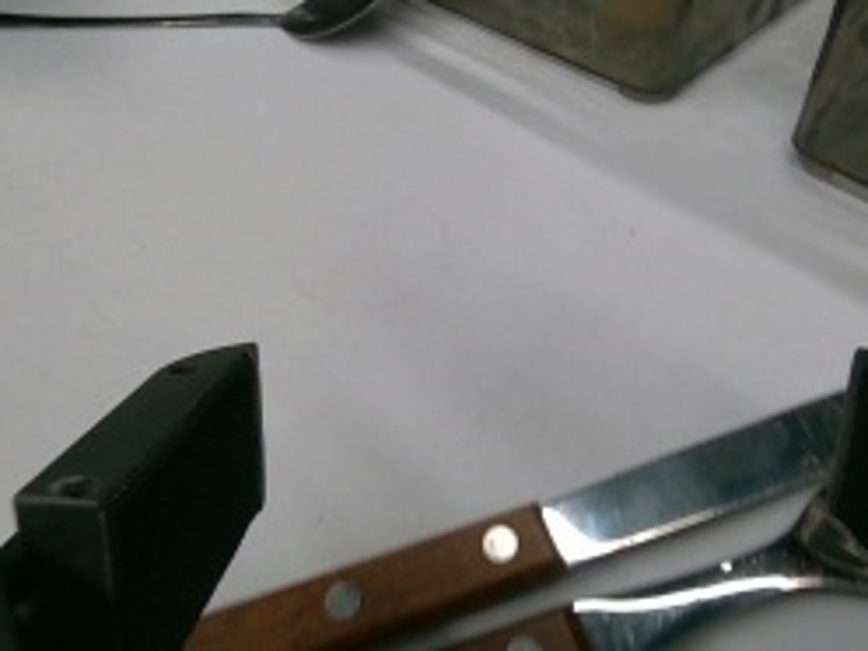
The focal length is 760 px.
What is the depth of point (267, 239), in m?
0.193
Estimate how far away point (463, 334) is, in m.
0.169
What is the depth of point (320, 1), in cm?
25.3
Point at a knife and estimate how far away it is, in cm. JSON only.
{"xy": [383, 600], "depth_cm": 12.3}
